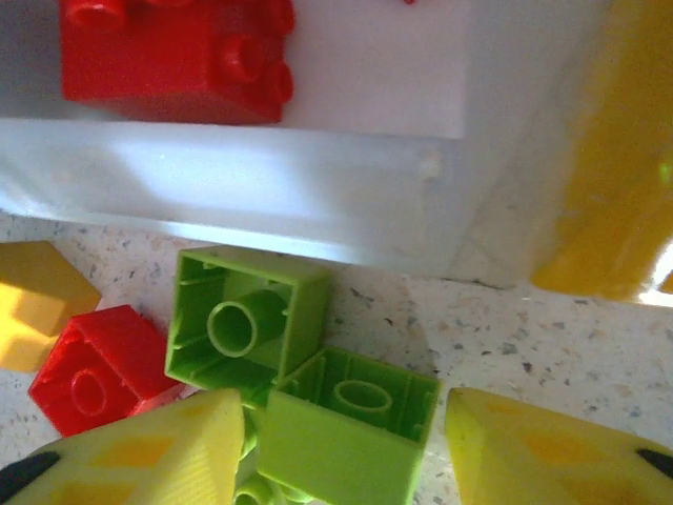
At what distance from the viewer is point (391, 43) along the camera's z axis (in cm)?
9.7

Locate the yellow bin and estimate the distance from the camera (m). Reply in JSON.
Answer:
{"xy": [610, 158], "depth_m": 0.041}

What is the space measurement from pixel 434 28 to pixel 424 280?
0.058 metres

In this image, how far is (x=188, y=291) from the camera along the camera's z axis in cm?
10.1

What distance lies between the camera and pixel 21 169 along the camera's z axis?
0.087 m

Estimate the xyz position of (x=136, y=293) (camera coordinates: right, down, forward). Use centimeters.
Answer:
(-6.5, 1.2, 13.2)

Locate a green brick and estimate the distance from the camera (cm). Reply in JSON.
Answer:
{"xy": [347, 421], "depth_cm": 8.4}

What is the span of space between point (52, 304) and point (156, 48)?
0.292 feet

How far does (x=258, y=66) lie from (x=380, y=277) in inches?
2.20

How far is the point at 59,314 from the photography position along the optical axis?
0.419 feet

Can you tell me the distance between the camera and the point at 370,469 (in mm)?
81

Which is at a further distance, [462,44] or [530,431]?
[462,44]

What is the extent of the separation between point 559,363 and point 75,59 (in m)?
0.124

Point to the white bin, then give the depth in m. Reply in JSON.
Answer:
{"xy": [263, 174], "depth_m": 0.067}

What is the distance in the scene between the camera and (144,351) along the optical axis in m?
0.115

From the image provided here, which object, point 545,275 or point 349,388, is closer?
point 545,275

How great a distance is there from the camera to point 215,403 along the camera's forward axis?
8.1cm

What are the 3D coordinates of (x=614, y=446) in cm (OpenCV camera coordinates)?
(4.3, 3.0, 6.4)

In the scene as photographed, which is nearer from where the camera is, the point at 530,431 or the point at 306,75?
the point at 530,431

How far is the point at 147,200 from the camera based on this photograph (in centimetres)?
8.2
